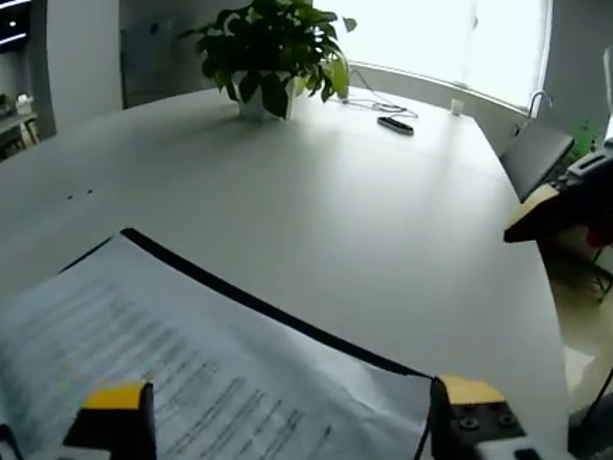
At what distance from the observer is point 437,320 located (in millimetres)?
214

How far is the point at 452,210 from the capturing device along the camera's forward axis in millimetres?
378

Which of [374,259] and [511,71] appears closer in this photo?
[374,259]

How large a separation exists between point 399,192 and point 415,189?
37mm

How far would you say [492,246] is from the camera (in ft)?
1.03

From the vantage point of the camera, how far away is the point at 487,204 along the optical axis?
41.6cm

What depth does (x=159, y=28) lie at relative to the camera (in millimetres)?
2213

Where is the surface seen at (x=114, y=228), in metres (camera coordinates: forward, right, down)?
(0.274, -0.208, -0.005)

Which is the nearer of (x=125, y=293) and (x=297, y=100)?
(x=125, y=293)

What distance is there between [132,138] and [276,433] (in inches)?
25.30

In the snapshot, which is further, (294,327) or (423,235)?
(423,235)

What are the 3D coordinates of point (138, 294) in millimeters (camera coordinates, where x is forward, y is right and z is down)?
(196, -128, 48)

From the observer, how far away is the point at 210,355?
0.16 m

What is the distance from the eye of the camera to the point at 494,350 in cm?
18.7

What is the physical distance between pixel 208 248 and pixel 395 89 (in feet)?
6.73

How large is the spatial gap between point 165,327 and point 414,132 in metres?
0.77

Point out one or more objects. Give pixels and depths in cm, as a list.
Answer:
- pages (191, 391): 13.9 cm

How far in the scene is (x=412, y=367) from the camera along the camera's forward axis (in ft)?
0.58
